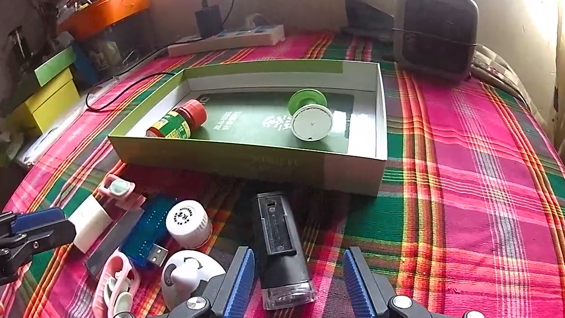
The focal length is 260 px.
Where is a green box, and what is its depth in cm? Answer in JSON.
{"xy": [349, 159], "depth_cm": 14.9}
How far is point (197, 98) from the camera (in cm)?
28.8
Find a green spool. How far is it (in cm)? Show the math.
Pixel: (303, 98)
Endpoints: (288, 105), (324, 95)
Size in pixels = sqrt((324 - 288)**2 + (105 - 95)**2) = 37 px
True size ~ 3.2 cm
Distance = focal length * true size / size in pixels = 260 * 3.2 / 37 = 22.5 cm
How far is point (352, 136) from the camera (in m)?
0.21
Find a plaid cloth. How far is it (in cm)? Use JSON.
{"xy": [476, 219], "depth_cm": 14.7}
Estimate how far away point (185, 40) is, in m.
0.47
